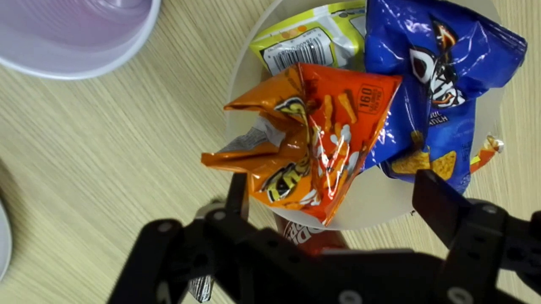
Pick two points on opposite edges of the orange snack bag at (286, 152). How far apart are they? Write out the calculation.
Actual size: about 8.9 cm
Edge pixels: (263, 202), (326, 67)
Size in the image = sqrt((326 - 263)^2 + (202 - 67)^2) = 149 px
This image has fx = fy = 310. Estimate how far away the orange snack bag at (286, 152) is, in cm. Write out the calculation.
Depth = focal length * actual size / size in the image = 310 * 8.9 / 149 = 18.5 cm
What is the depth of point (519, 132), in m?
0.345
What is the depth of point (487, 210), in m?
0.115
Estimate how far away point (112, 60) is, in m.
0.143
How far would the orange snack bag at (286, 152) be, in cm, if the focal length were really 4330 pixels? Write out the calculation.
Depth = focal length * actual size / size in the image = 4330 * 8.9 / 149 = 258.6 cm
